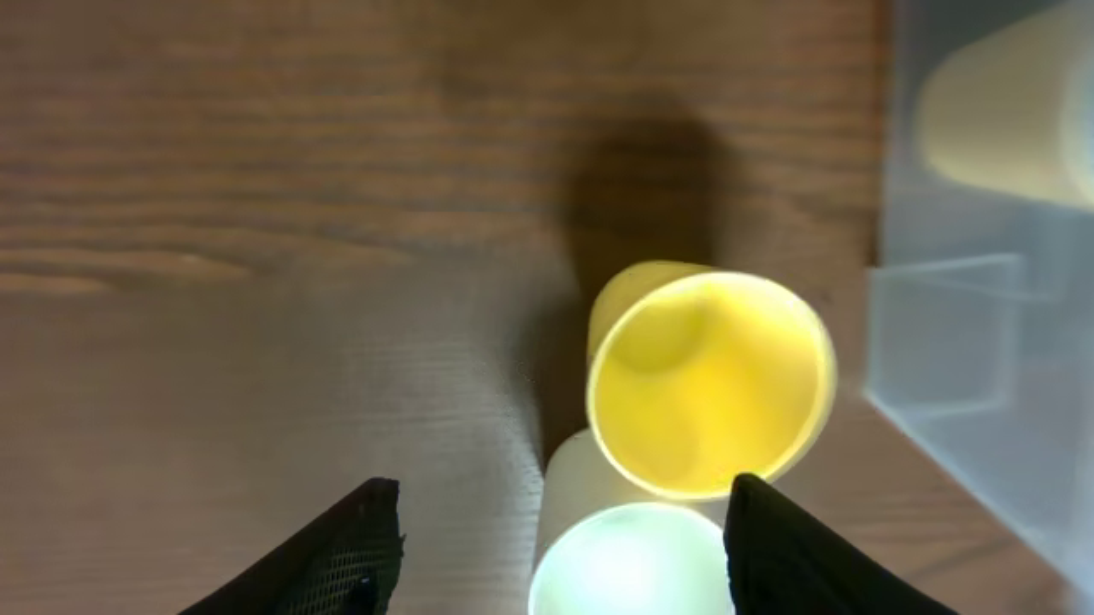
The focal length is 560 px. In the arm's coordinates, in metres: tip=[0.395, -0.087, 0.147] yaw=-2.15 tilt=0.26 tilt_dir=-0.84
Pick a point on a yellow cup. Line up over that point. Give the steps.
Yellow cup: pixel (710, 383)
Going straight down, the gripper lands at: (523, 311)
Error right in the image ≈ 0.076 m
Error up in the image ≈ -0.025 m
Image right, in the arm's axes = (cos(yaw), sin(yaw)) = (cos(-2.15), sin(-2.15)) = (-0.547, -0.837)
Image up, in the arm's axes = (-sin(yaw), cos(yaw)) = (0.837, -0.547)
Move = error right × image right + error up × image up = 0.076 × (-0.547, -0.837) + (-0.025) × (0.837, -0.547) = (-0.062, -0.050) m
New position = tip + move = (0.395, -0.087) + (-0.062, -0.050) = (0.333, -0.137) m
Length of the move = √((-0.062)² + (-0.050)²) = 0.080 m
Lined up to begin with (within 0.02 m)? 0.080 ≥ 0.02, so no
